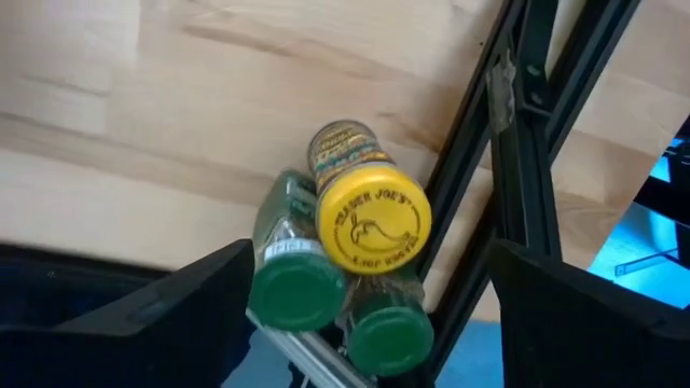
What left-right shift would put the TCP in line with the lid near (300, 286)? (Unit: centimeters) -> 3.1 left
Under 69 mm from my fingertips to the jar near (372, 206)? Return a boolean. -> true
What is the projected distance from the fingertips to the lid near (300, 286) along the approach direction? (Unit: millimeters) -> 38
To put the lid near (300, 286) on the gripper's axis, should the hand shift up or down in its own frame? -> down
